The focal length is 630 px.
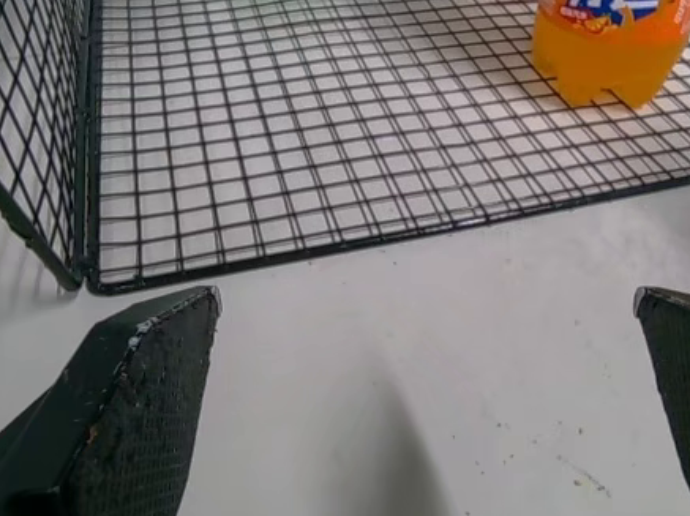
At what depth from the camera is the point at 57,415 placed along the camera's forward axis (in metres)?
0.065

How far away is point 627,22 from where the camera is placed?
0.235m

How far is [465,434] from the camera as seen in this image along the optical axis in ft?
0.513

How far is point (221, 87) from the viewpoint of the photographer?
27.4 cm

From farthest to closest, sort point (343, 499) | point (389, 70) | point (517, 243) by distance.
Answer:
1. point (389, 70)
2. point (517, 243)
3. point (343, 499)

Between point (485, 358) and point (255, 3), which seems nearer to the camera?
point (485, 358)

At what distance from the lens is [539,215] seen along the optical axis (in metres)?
0.214

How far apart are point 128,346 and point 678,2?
24.4 centimetres

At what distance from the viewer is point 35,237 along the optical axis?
0.588 feet

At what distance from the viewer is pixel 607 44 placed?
0.244m

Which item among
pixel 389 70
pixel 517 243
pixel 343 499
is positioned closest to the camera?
pixel 343 499

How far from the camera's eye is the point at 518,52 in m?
0.300

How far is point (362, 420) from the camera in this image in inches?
6.29

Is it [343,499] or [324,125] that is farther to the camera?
[324,125]

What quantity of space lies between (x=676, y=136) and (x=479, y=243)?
0.113 m

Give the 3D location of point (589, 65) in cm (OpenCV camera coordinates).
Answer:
(10.2, -8.0, 25.3)

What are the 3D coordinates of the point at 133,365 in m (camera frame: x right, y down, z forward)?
(-0.024, 0.012, 0.072)

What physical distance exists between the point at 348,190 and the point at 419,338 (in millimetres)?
70

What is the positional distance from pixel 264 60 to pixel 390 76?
0.059 meters

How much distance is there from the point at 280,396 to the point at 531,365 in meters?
0.069

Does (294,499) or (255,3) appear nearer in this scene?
(294,499)

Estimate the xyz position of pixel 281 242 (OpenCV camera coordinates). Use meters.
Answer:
(-0.021, -0.005, 0.208)

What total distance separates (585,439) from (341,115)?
0.526 ft
